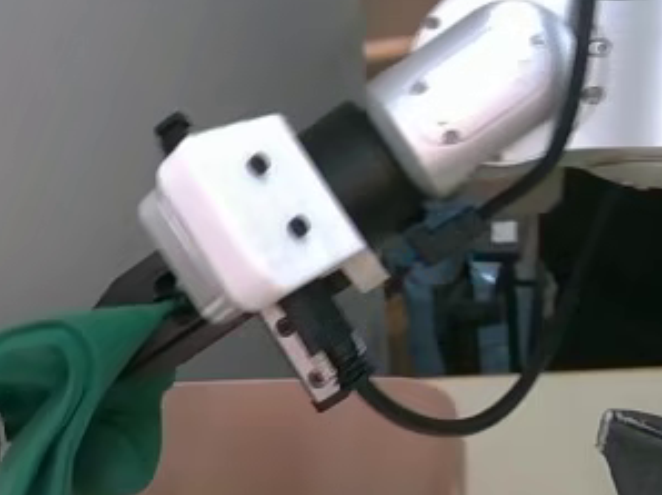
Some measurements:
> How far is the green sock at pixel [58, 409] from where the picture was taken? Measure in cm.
24.8 centimeters
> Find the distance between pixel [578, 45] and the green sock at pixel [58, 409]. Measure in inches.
7.4 inches
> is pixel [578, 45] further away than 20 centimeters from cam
yes
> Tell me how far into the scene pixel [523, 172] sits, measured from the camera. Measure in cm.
29.4 centimeters
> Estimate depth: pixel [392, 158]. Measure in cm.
27.4 centimeters
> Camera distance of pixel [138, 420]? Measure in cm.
29.1 centimeters
